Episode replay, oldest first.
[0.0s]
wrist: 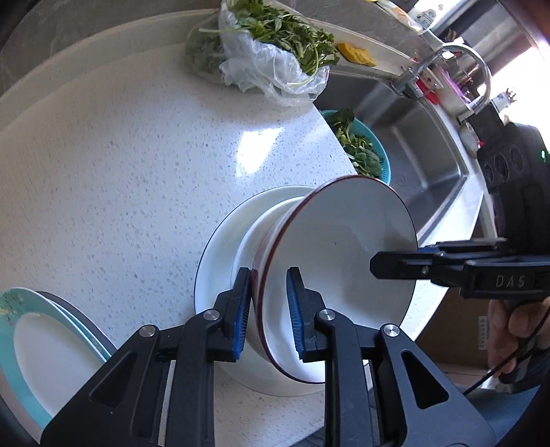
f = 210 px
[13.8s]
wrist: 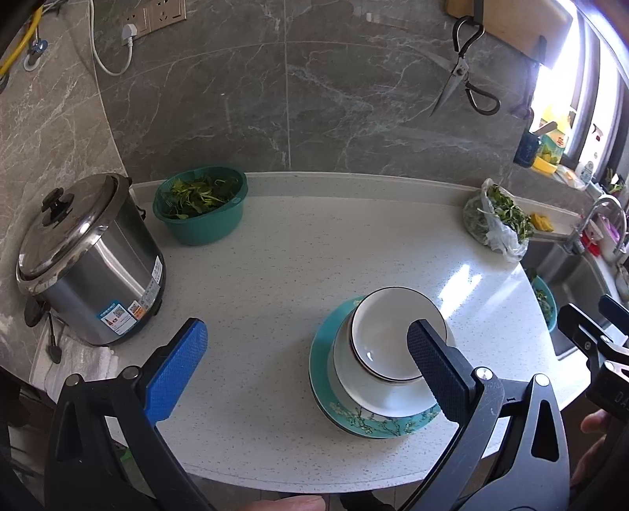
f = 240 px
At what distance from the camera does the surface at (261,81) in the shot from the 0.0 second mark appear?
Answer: 18.0 cm
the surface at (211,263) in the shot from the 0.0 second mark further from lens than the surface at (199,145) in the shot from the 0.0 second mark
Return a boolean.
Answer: false
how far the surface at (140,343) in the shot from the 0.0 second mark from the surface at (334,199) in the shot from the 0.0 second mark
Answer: 12.3 cm
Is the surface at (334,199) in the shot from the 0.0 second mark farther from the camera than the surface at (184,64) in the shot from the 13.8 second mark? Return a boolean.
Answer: false
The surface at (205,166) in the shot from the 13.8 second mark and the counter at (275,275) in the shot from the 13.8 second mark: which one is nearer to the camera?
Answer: the counter at (275,275) in the shot from the 13.8 second mark
